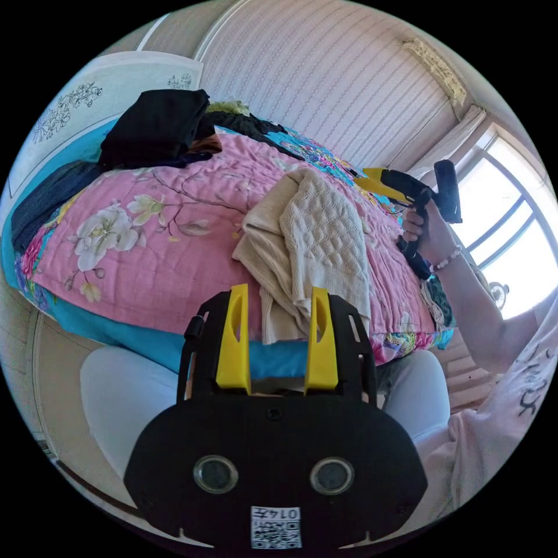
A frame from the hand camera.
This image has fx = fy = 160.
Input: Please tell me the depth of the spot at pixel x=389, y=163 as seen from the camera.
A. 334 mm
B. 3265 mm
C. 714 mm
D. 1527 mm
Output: D. 1527 mm
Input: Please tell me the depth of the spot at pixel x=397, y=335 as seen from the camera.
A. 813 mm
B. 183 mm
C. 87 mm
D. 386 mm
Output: D. 386 mm
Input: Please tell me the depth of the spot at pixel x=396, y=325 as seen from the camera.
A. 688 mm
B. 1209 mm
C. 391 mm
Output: C. 391 mm
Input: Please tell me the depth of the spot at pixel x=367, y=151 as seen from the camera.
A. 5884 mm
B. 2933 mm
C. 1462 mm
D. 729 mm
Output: C. 1462 mm
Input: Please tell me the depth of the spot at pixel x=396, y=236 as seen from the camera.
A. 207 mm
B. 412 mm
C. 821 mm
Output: C. 821 mm
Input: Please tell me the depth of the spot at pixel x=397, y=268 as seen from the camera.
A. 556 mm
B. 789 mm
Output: A. 556 mm
